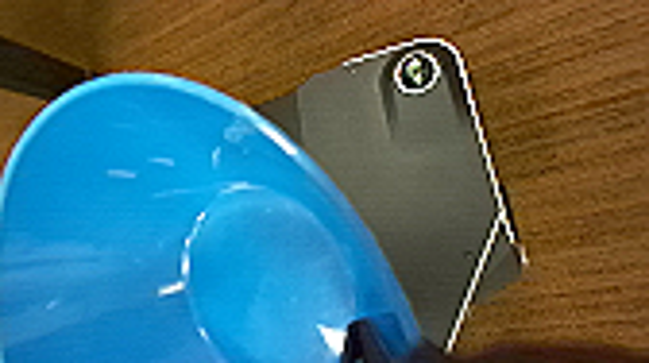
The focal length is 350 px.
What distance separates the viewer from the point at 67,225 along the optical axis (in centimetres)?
16.4

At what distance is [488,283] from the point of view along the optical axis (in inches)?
15.41

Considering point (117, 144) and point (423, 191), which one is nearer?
point (117, 144)

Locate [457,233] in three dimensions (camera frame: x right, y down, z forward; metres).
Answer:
(0.154, 0.060, 0.401)

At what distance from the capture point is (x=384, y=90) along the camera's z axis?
47.9 cm

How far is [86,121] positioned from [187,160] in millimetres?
42

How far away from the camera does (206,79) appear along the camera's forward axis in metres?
0.824

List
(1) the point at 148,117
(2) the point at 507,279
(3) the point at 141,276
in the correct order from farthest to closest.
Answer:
(2) the point at 507,279 > (3) the point at 141,276 > (1) the point at 148,117

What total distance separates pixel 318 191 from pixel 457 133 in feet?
1.180

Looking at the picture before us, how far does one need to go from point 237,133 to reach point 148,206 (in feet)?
0.272

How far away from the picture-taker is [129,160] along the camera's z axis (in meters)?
0.160

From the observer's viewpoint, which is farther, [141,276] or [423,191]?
[423,191]

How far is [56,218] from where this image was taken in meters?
0.160

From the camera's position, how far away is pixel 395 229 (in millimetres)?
434

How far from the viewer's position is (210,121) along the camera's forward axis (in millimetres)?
131

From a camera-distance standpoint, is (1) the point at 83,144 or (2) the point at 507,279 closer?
(1) the point at 83,144

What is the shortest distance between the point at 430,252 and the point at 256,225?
288 millimetres

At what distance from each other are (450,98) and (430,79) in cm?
3.6

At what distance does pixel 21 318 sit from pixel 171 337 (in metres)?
0.065

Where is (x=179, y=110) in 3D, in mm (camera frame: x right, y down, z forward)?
(-53, -27, 129)

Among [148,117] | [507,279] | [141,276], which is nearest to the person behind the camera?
[148,117]

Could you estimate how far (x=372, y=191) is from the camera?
18.05 inches

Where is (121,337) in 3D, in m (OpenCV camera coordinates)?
(-0.100, 0.078, 0.172)
